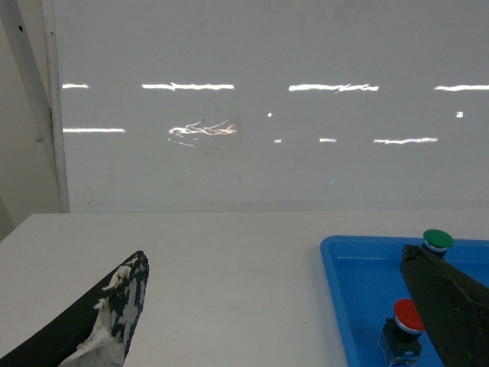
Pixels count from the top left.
fingertips → the blue box @ (x=359, y=284): 39.4 cm
the green button @ (x=437, y=239) along-axis offset from the fingertips: 25.4 cm
lateral move to align with the green button @ (x=437, y=239): 25.0 cm to the right
